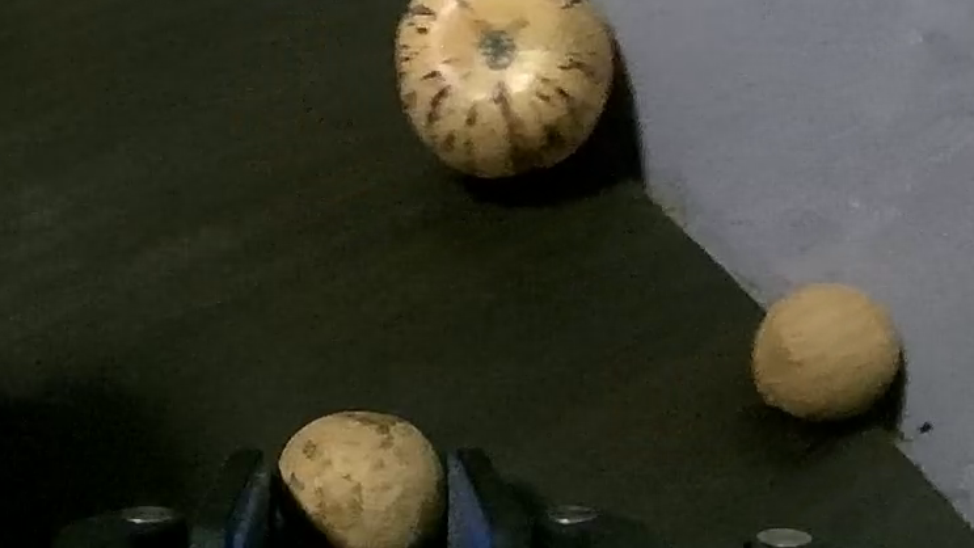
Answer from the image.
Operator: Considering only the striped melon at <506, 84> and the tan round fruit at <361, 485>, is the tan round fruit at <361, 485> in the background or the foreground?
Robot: the foreground
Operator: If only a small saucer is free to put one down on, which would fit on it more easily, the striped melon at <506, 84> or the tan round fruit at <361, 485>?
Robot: the tan round fruit
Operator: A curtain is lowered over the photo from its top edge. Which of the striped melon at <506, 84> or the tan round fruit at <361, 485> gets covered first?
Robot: the striped melon
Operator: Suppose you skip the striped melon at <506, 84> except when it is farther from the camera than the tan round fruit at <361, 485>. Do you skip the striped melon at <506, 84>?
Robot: no
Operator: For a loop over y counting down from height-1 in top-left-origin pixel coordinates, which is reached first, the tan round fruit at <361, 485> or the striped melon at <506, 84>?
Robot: the tan round fruit
